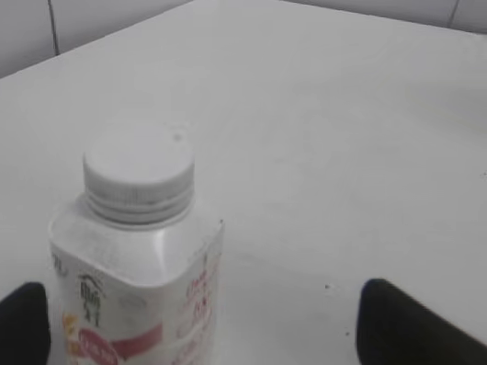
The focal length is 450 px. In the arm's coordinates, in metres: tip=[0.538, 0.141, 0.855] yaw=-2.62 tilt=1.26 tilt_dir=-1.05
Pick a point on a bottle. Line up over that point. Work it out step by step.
Bottle: at (137, 321)
Going straight down, the gripper lands: below the picture
Error right in the picture ≈ -0.023 m
Error up in the picture ≈ 0.025 m
Picture right, in the arm's axes = (cos(yaw), sin(yaw)) = (cos(-2.62), sin(-2.62)) = (-0.867, -0.498)
Picture up, in the arm's axes = (-sin(yaw), cos(yaw)) = (0.498, -0.867)
Move = error right * picture right + error up * picture up = -0.023 * (-0.867, -0.498) + 0.025 * (0.498, -0.867) = (0.032, -0.010) m
Goal = tip + move = (0.538, 0.141) + (0.032, -0.010) = (0.570, 0.131) m
Length of the move = sqrt(0.032^2 + (-0.010)^2) = 0.034 m
Lined up before the move (within 0.02 m)? 0.034 >= 0.02, so no
